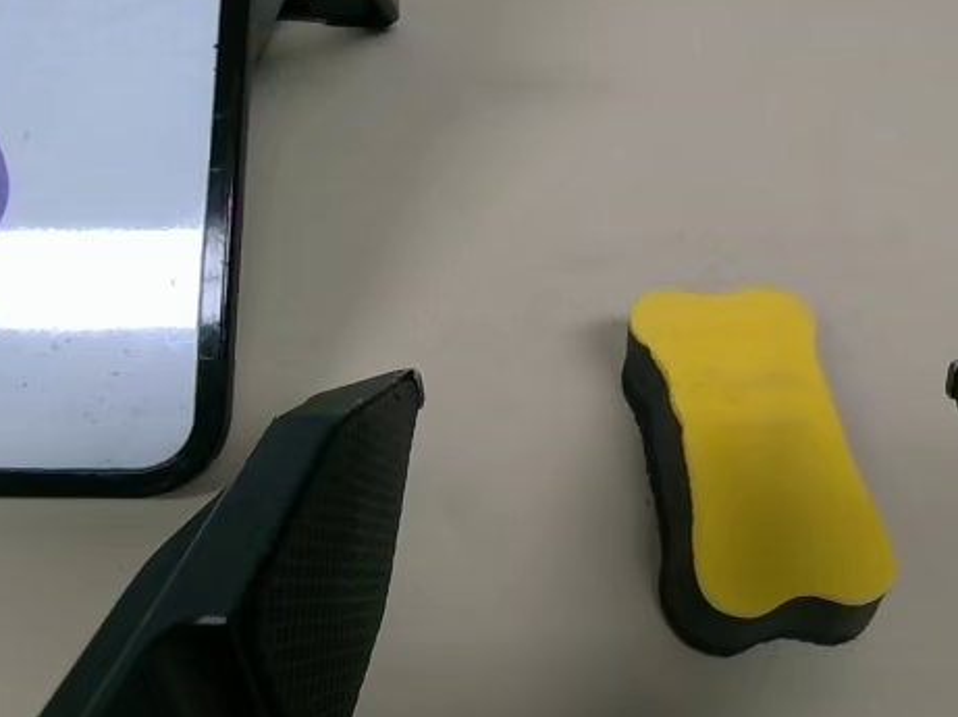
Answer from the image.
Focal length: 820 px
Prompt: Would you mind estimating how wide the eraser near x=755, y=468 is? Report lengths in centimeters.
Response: Best guess: 3.7 cm.

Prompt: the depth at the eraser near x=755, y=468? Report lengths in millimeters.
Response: I'd estimate 145 mm.

